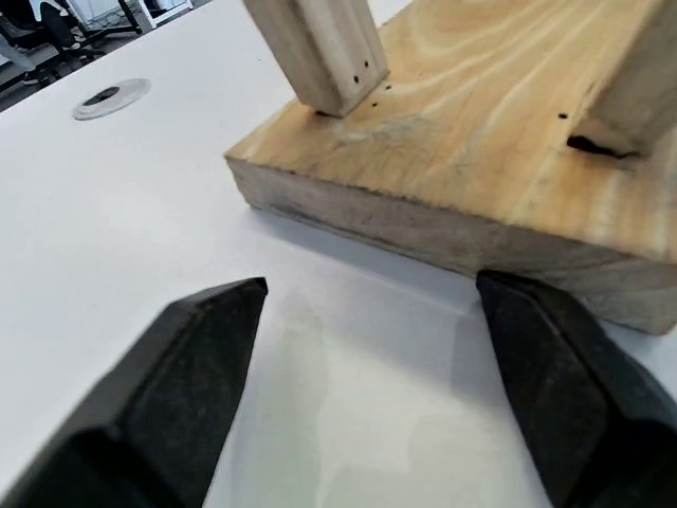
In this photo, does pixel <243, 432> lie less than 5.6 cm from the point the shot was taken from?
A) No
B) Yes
A)

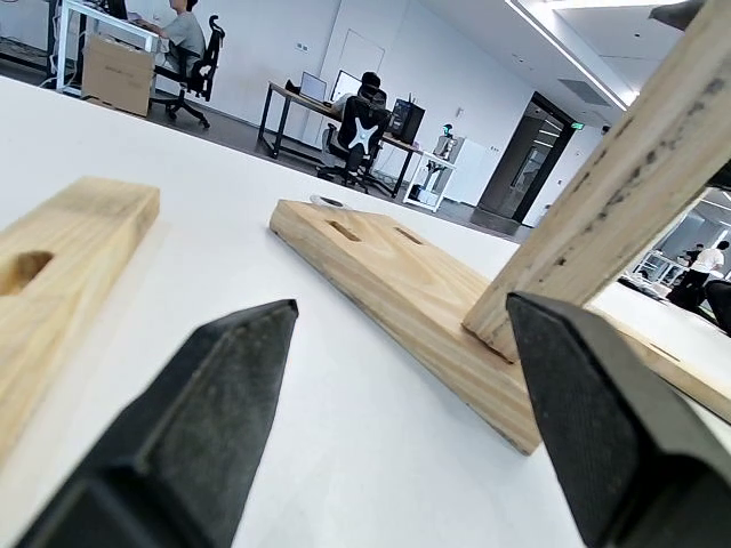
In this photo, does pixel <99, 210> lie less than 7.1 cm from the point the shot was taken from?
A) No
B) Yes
A)

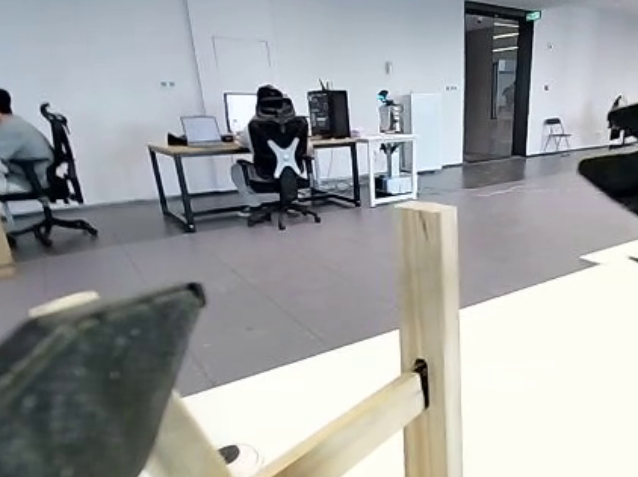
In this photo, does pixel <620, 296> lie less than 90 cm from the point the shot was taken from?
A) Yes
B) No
A)

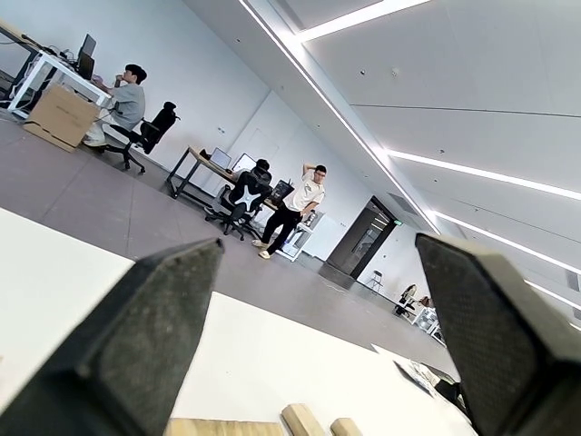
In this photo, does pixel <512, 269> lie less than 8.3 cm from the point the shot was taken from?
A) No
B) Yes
B)

